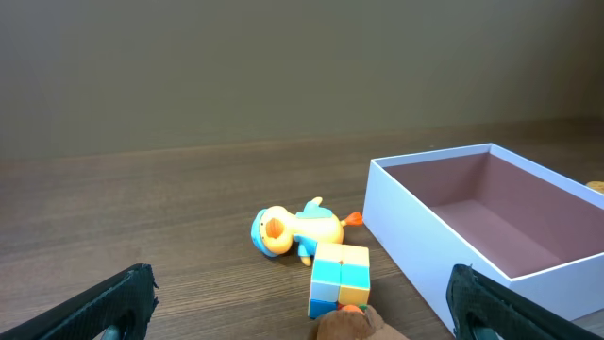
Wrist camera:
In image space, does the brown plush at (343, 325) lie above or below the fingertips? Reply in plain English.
In the picture, the brown plush at (343, 325) is below the fingertips.

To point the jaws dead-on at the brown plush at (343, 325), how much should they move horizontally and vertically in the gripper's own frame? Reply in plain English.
Shift it 1 inch to the right and 4 inches down.

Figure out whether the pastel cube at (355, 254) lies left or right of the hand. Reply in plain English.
right

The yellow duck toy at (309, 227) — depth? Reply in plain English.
The depth is 13 inches.

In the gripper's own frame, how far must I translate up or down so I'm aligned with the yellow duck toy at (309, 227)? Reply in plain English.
The up/down move of the end effector in its own frame that lines it up with the yellow duck toy at (309, 227) is 5 inches down.

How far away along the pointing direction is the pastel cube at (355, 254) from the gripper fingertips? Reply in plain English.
6 inches in the pointing direction.

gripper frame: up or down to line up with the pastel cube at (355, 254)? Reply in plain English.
In the gripper frame, the vertical direction toward the pastel cube at (355, 254) is down.

